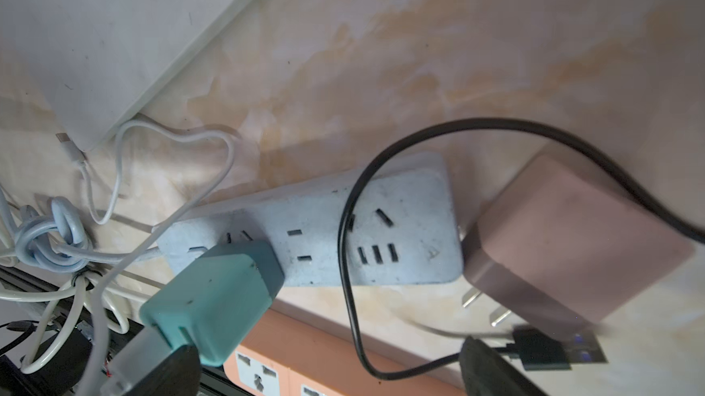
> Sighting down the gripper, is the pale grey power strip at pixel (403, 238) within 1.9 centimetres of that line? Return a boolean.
False
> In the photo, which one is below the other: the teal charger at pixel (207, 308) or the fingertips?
The fingertips appear below the teal charger at pixel (207, 308) in the photo.
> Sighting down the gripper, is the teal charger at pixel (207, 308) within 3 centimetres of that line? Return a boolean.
False
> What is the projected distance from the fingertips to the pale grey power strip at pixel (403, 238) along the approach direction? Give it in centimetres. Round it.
Something like 3 centimetres.
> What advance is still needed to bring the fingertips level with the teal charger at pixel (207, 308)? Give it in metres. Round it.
Around 0.01 metres to go.
